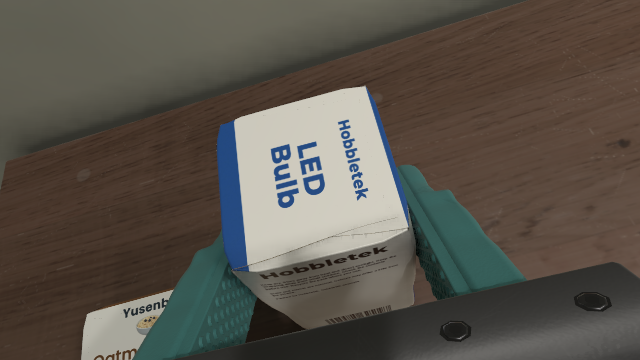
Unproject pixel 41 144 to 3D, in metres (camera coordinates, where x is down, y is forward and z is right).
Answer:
(-0.034, 0.403, -0.269)

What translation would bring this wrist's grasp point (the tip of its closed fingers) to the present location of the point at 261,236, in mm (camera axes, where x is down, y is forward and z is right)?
(4, -57, -21)

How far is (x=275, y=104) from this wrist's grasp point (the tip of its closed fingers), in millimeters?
193

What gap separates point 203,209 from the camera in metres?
0.32

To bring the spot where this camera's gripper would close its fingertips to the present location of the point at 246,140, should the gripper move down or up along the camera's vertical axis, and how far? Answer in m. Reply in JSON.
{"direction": "up", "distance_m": 0.028}

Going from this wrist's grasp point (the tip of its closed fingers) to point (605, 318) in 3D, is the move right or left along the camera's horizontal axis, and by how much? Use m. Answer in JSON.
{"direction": "right", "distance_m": 0.037}

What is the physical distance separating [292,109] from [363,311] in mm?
105

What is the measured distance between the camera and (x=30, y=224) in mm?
349

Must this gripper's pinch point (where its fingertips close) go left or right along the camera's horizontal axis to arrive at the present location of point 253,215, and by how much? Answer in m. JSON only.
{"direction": "left", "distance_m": 0.024}

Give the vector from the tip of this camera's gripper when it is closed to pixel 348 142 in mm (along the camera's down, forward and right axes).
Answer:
(-26, -47, 6)

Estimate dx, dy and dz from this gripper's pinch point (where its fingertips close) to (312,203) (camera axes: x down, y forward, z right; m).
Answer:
(-0.006, -0.055, -0.006)

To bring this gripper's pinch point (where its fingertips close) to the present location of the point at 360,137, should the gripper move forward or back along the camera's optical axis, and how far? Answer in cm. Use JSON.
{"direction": "back", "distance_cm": 4.7}

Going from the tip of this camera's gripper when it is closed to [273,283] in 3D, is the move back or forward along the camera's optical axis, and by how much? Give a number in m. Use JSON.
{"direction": "back", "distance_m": 0.049}

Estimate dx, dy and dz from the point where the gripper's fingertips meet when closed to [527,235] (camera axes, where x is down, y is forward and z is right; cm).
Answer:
(2.2, 8.1, 12.9)

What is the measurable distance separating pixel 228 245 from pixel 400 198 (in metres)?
0.06

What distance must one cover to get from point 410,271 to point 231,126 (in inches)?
3.31

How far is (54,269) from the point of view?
12.77 inches

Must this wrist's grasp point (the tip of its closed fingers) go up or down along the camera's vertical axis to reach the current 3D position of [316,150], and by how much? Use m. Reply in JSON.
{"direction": "up", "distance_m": 0.023}

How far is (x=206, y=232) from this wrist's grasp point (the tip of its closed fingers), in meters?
0.16

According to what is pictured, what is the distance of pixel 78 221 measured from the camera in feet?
1.12
